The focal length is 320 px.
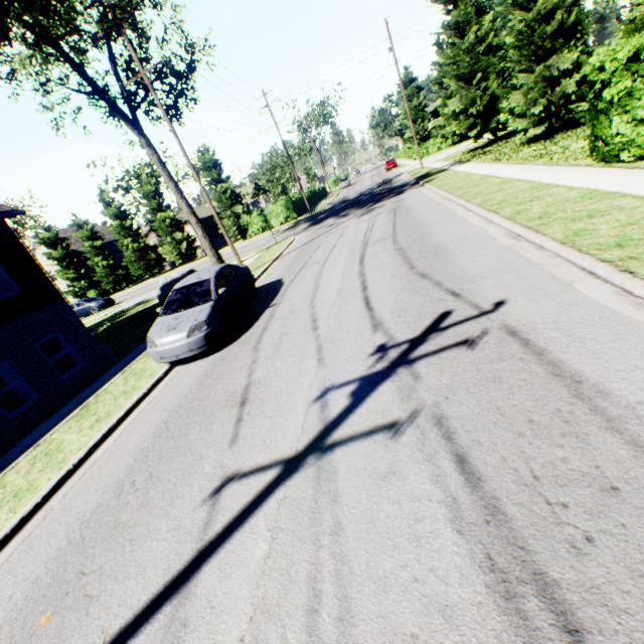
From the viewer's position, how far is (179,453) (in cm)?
482

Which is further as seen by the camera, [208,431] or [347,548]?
[208,431]

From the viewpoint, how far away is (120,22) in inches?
483

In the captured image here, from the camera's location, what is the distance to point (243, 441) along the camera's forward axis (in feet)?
14.7

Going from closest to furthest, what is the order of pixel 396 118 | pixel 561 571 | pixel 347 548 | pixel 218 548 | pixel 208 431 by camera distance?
pixel 561 571 < pixel 347 548 < pixel 218 548 < pixel 208 431 < pixel 396 118

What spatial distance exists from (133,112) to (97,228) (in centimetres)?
4967

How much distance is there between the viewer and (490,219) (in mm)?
8898

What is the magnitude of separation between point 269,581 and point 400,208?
16355mm

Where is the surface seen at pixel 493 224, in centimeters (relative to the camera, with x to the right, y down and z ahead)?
(456, -258, 856)

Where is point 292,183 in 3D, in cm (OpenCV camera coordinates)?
(-593, -2763, 6431)

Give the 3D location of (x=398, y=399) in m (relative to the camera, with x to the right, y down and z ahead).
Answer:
(0.95, 0.97, 3.99)

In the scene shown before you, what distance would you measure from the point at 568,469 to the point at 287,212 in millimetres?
35779

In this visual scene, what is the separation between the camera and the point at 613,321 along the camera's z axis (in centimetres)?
378

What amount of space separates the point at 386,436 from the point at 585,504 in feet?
5.61

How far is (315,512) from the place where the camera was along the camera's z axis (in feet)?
10.0

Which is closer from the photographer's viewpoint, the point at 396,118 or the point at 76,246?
the point at 76,246

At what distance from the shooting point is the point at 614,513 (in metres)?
2.18

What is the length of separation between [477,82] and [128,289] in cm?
4358

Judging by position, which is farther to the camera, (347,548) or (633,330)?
(633,330)

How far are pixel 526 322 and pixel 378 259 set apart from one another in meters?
5.87

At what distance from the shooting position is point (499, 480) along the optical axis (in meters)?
2.66

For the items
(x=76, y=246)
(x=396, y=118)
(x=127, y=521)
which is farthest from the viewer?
(x=396, y=118)

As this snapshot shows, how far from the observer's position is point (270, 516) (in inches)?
126
